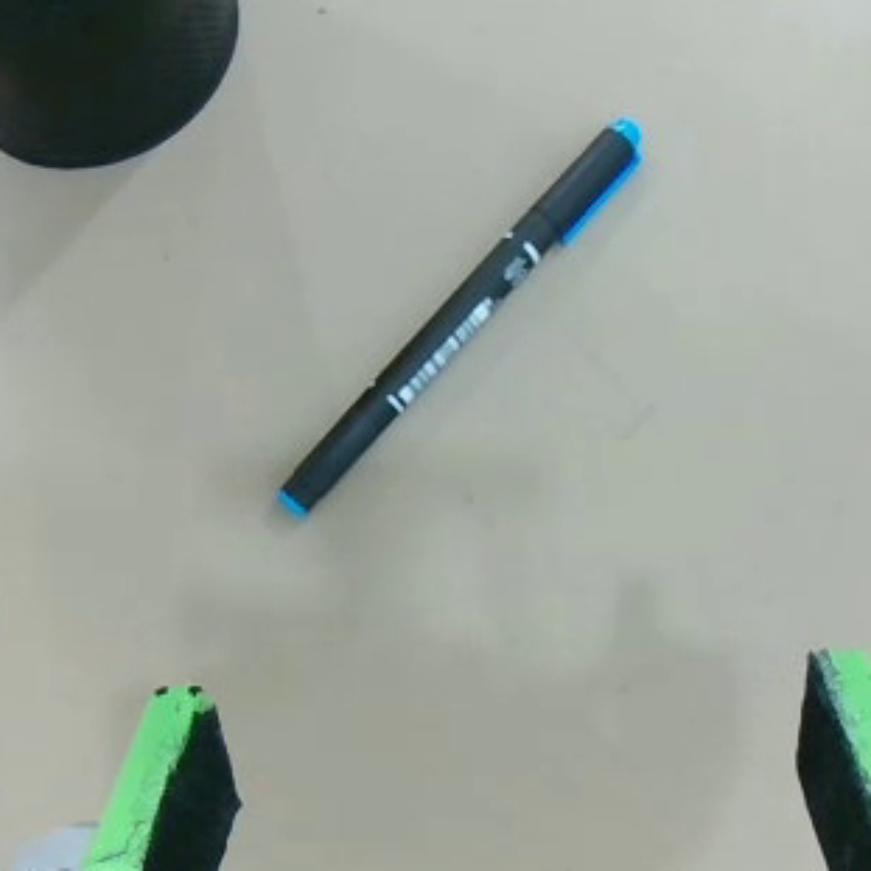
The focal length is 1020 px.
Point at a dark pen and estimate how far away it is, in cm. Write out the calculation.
Pixel: (597, 172)
Opposite edges: (288, 509), (637, 130)
Apparent size = sqrt((637 - 288)^2 + (509 - 130)^2) = 515 px
Actual size: about 13.1 cm
Depth = focal length * actual size / apparent size = 1020 * 13.1 / 515 = 25.9 cm
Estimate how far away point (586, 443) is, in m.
0.255
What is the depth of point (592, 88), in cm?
26.4
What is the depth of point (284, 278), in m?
0.248
